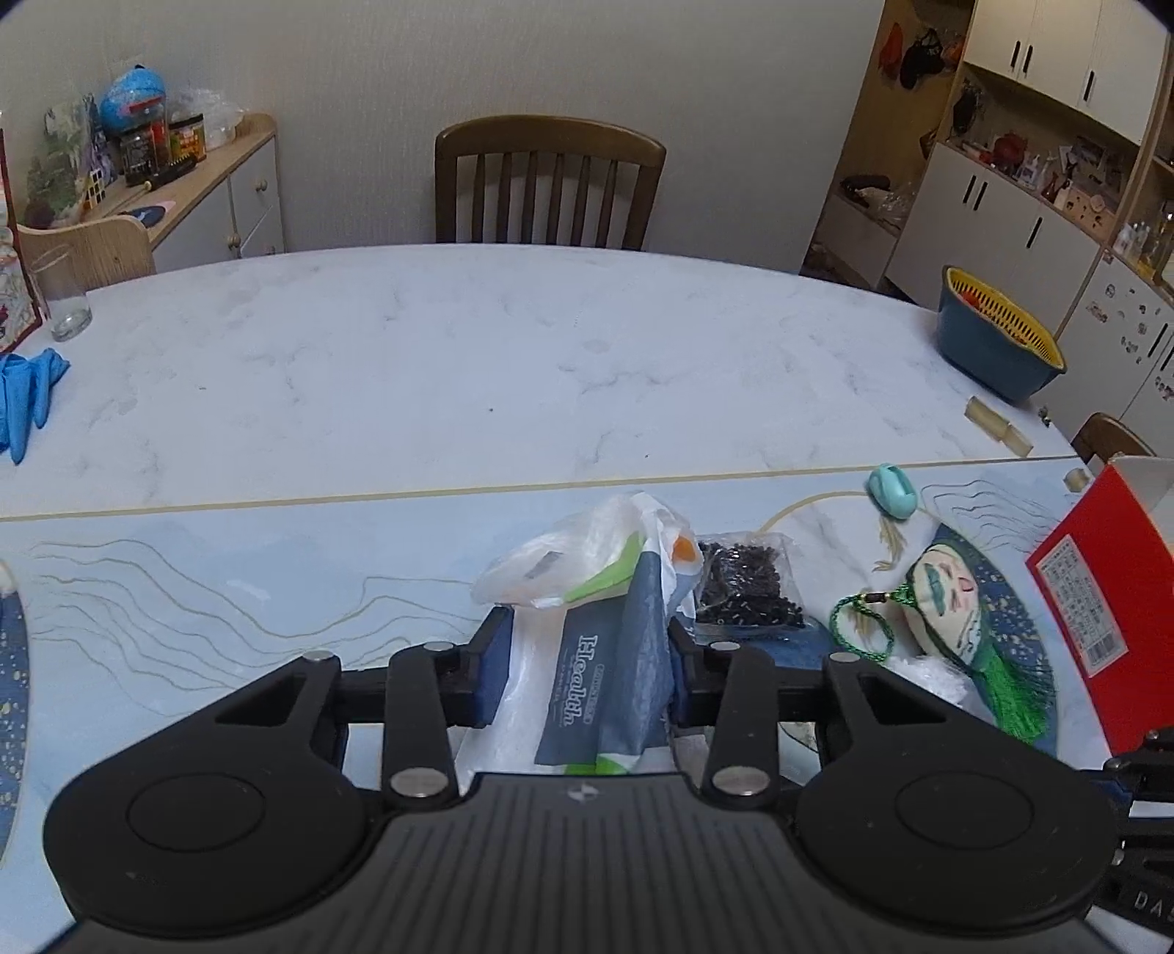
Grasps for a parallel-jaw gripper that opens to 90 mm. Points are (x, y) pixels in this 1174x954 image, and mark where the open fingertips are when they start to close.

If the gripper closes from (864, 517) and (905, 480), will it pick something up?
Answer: Yes

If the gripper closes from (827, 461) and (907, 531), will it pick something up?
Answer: No

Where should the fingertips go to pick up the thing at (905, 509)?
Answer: [[849, 465], [930, 528]]

